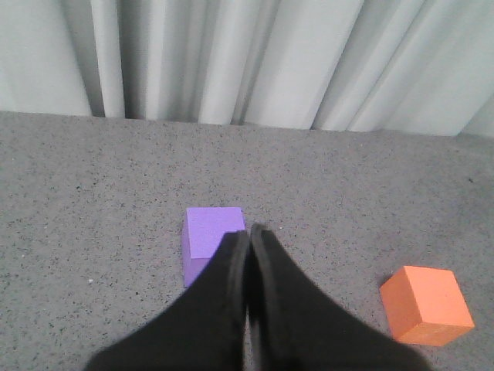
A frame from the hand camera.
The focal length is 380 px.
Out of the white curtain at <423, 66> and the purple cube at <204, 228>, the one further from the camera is the white curtain.
